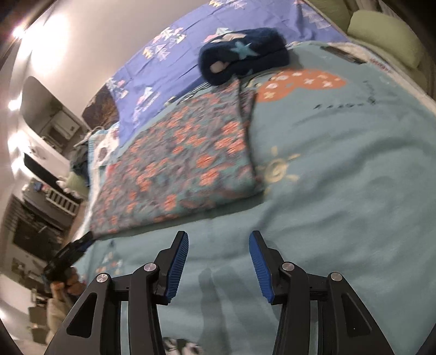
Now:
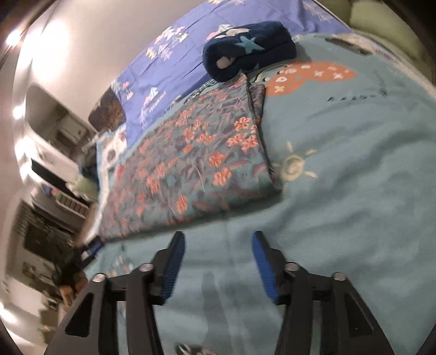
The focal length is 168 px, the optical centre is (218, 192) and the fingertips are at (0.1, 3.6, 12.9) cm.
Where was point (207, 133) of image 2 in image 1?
[197, 135]
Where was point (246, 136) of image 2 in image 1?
[234, 140]
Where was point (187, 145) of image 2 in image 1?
[177, 147]
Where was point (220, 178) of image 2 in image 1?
[207, 179]
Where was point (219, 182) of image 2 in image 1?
[206, 183]
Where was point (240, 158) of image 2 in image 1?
[227, 161]
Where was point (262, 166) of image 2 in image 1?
[246, 169]
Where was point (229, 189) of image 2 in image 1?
[216, 189]
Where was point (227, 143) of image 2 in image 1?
[216, 146]
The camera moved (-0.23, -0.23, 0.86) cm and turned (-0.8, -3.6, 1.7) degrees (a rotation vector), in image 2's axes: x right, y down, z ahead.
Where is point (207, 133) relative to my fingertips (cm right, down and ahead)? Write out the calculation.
In image 1: (197, 135)
Lens distortion: small
With the camera's turn undone = (197, 135) rotated by (0.8, 3.6, -1.7) degrees = (206, 133)
Disparity in x = 206 - 207 = -1 px, too small to triangulate
Depth ≈ 21.4 cm
Right of the camera ≈ -1.4 cm
Down from the camera ≈ -7.8 cm
Offset = (right, down, depth) - fingertips = (-1.4, -7.8, 21.4) - (0.1, 3.6, 12.9) = (-1.5, -11.4, 8.5) cm
Between the fingers? no
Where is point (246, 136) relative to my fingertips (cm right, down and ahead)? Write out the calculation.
In image 1: (234, 140)
Lens distortion: small
With the camera's turn undone = (234, 140) rotated by (0.8, 3.6, -1.7) degrees = (243, 136)
Disparity in x = 243 - 246 = -3 px, too small to triangulate
Depth ≈ 16.1 cm
Right of the camera ≈ 2.8 cm
Down from the camera ≈ -5.6 cm
Offset = (right, down, depth) - fingertips = (2.8, -5.6, 16.1) - (0.1, 3.6, 12.9) = (2.7, -9.2, 3.2) cm
Between the fingers? no
